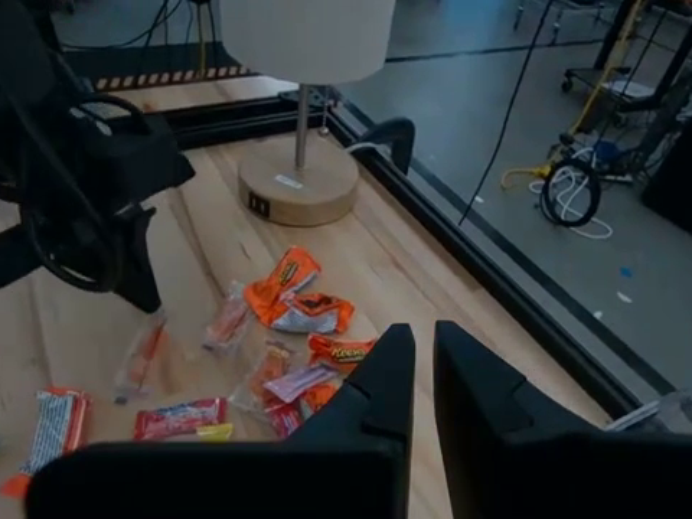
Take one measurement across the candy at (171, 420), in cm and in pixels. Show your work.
True size ≈ 6.4 cm
Edge pixels: (134, 428), (226, 410)
Size in pixels = √((226 − 134)² + (428 − 410)²) = 94 px
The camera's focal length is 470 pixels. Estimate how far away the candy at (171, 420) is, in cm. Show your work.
Distance = focal length × true size ÷ size in pixels = 470 × 6.4 ÷ 94 = 32.0 cm
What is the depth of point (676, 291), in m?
1.825
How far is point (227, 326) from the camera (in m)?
0.404
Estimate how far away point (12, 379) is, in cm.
34.7
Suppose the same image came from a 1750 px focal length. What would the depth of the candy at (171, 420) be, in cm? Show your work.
Distance = focal length × true size ÷ size in pixels = 1750 × 6.4 ÷ 94 = 119.1 cm
